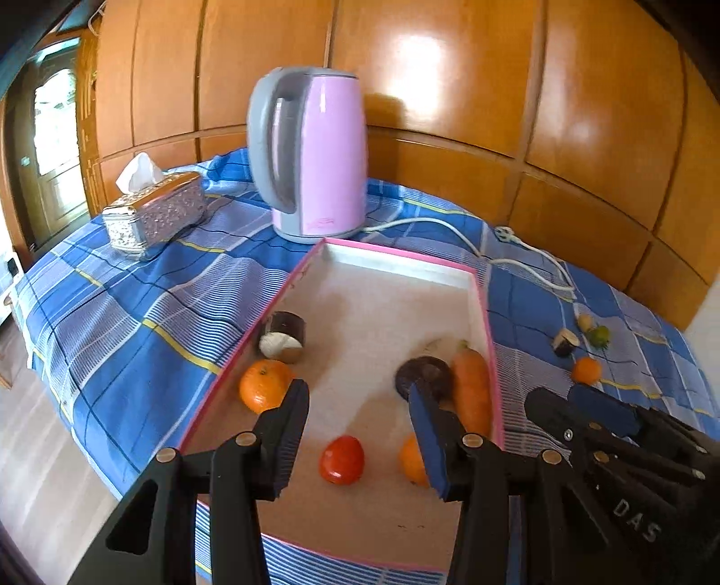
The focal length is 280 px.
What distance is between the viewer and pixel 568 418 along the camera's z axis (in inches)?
3.54

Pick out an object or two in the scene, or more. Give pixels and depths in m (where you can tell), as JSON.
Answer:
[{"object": "pink kettle", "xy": [314, 157], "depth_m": 0.293}, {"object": "dark round slice", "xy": [425, 373]}, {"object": "orange", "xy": [263, 384], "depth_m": 0.163}, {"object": "pink-rimmed tray", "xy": [492, 360], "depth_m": 0.197}, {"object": "carrot", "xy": [470, 391], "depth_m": 0.177}, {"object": "blue checked cloth", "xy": [134, 315], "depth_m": 0.242}]

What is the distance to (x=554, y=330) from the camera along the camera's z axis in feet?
0.94

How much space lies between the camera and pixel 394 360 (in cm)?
22.7

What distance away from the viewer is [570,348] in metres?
0.24

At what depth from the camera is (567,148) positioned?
1.079 ft

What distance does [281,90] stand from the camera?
0.21 meters

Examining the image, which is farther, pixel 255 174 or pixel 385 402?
pixel 255 174

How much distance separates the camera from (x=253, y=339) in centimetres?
20.0

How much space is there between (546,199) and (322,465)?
1.839ft

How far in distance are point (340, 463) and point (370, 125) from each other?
53.6cm

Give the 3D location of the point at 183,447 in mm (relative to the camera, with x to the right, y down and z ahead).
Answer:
(-101, 78, 123)

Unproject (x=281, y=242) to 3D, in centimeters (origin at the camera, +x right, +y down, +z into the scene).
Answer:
(-10.8, -10.0, 37.3)

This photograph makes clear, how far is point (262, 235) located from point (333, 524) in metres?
0.37

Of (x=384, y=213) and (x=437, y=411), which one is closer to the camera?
(x=437, y=411)

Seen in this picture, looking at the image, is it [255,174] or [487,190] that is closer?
[255,174]

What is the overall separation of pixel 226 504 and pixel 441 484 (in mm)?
57

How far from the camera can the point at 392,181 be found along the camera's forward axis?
1.629 ft
